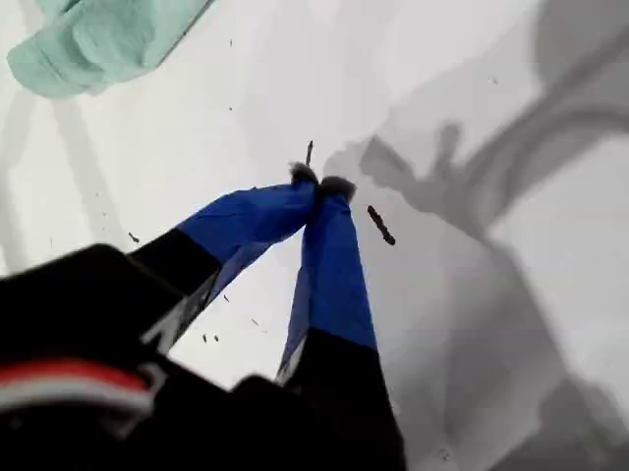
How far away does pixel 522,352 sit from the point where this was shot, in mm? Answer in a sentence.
From the lens, pixel 522,352 is about 151 mm away.
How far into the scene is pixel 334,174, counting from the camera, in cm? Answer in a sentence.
Looking through the camera, pixel 334,174 is about 18.2 cm away.
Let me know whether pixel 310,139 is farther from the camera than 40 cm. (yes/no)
no
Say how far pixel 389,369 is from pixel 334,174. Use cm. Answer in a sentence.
The vector from pixel 389,369 to pixel 334,174 has a length of 7.7 cm.
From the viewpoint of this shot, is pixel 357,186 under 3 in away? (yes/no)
no
